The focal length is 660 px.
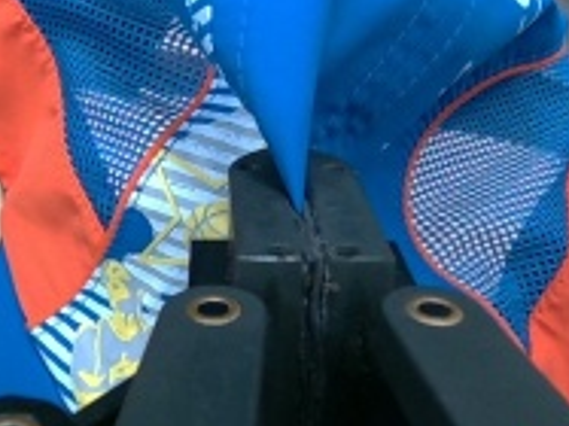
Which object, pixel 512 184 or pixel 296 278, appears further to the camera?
pixel 512 184

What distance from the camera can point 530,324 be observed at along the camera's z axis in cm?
13.6

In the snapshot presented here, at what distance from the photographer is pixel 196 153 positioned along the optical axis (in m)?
0.13

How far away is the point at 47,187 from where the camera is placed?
5.42 inches

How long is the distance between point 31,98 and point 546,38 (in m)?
0.11

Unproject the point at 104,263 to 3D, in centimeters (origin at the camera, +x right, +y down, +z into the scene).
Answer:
(-3.6, 1.0, 12.9)

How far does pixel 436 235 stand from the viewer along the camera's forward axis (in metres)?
0.14

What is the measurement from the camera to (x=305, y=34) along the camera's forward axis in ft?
0.33

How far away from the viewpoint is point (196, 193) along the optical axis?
12.9 cm

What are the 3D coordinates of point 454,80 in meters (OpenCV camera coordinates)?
(0.034, -0.027, 0.136)

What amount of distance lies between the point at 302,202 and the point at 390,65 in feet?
0.15

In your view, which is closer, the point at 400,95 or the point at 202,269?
the point at 202,269

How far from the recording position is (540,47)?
0.463ft

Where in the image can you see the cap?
(317, 56)

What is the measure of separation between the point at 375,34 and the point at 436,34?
0.041 ft

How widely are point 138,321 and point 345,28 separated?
65 mm

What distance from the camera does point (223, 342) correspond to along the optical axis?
0.07 meters

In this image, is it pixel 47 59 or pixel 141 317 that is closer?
pixel 141 317
